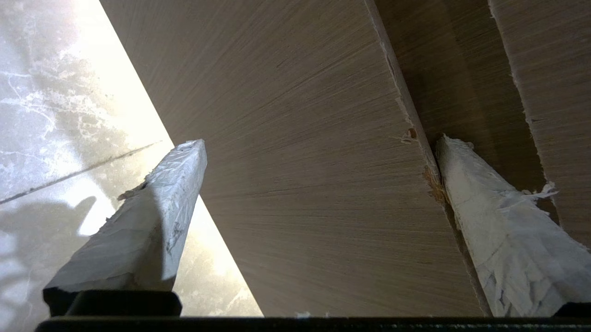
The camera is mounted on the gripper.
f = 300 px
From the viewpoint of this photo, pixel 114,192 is 44 cm away.
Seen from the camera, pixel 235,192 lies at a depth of 25 cm.
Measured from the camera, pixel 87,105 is 43 cm away.
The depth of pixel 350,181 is 14 cm.
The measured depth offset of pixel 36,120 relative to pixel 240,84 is 23 cm.
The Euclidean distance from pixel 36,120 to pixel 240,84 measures 39 cm.
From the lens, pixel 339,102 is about 13 cm away.
